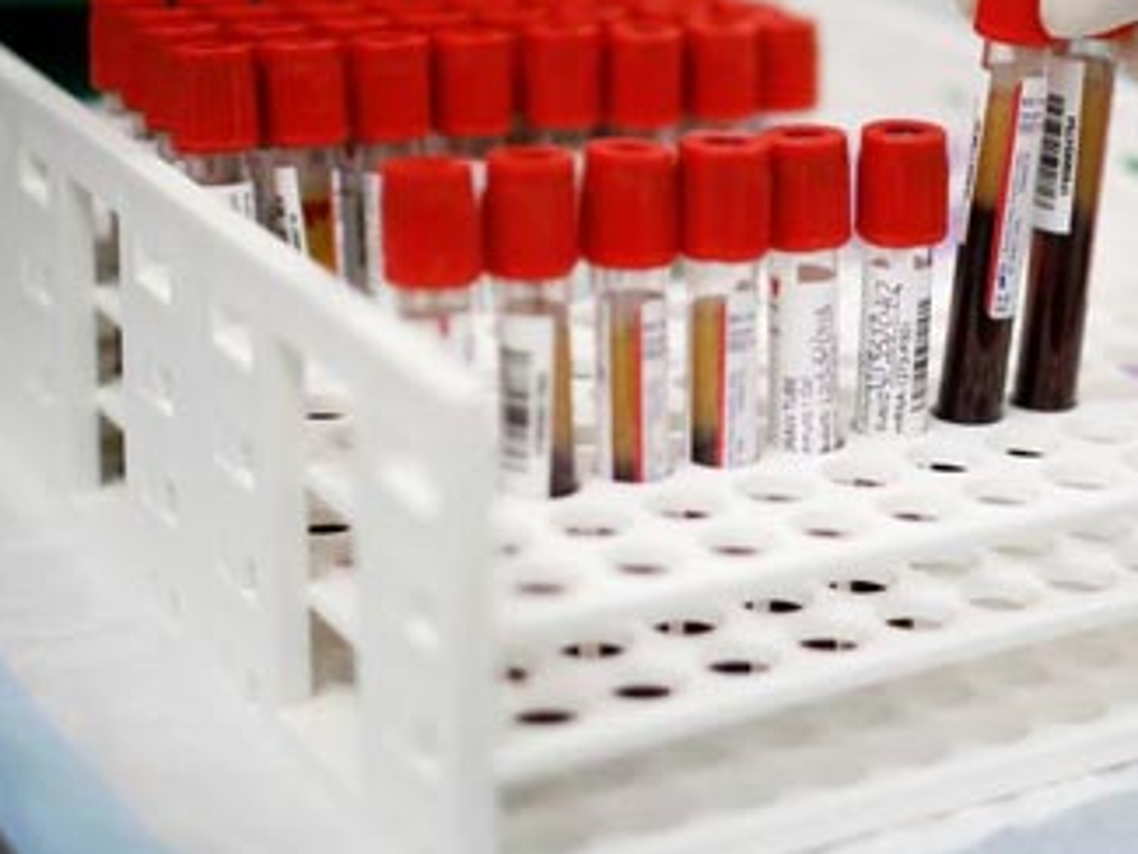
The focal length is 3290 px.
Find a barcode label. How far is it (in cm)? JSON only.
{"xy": [1017, 197], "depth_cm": 66.6}
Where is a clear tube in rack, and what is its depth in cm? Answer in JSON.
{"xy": [999, 173], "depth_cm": 66.5}
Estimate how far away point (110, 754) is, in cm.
62.4
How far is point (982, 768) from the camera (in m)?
0.622
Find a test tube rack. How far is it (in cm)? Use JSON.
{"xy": [765, 572], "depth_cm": 59.1}
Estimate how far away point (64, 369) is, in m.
0.706
